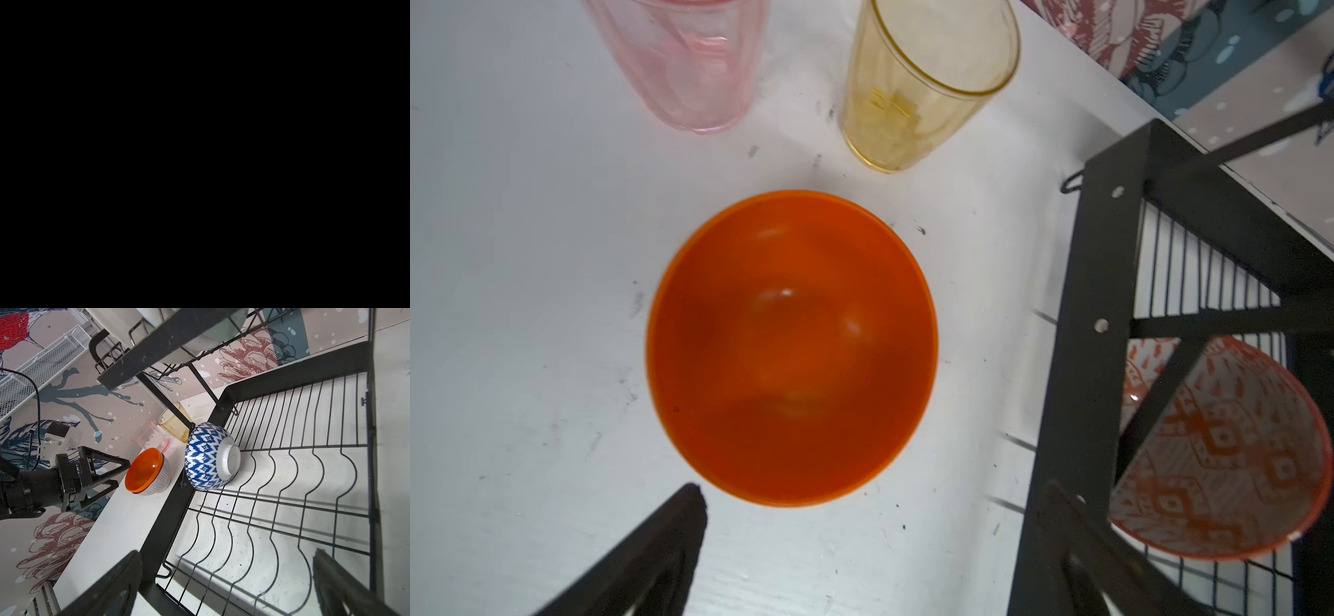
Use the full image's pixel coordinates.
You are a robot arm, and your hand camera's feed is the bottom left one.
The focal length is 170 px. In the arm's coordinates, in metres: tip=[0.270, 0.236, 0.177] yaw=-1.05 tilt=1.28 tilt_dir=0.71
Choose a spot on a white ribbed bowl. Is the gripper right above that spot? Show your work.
White ribbed bowl: at (162, 483)
Where the gripper would land: (298, 595)
Gap right in the image ~ -0.253 m
Gap up in the image ~ 0.219 m
Image right, in the arm's axes = (cos(yaw), sin(yaw)) = (cos(-1.05), sin(-1.05)) = (0.498, -0.867)
Image up, in the arm's axes = (-sin(yaw), cos(yaw)) = (0.867, 0.498)
Move = gap right * image right + gap up * image up = -0.253 * (0.498, -0.867) + 0.219 * (0.867, 0.498) = (0.064, 0.328) m
Goal = tip + move = (0.270, 0.236) + (0.064, 0.328) = (0.334, 0.564) m
Distance to move = sqrt(0.064**2 + 0.328**2) = 0.334 m
Lined up (within 0.02 m)? 0.334 >= 0.02, so no
